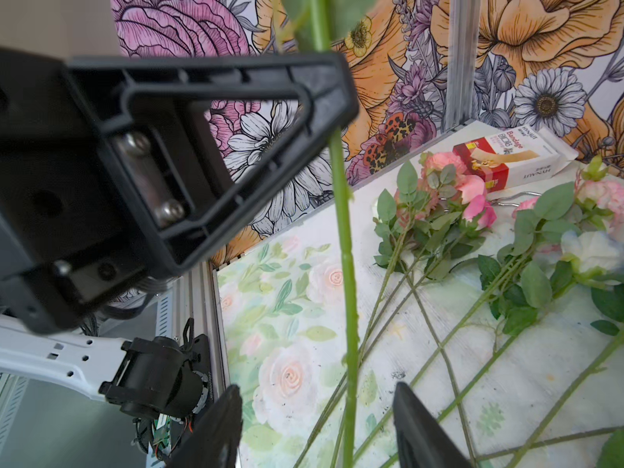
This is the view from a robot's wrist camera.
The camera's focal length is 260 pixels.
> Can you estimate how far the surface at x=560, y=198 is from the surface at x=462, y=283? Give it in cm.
16.1 centimeters
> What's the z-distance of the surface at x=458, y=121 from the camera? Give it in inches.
25.9 inches
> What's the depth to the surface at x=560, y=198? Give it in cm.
34.5 centimeters
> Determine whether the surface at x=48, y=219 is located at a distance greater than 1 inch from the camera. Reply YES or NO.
YES
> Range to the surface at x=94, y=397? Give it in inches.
11.8 inches
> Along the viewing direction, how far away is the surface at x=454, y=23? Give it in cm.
53.6 centimeters
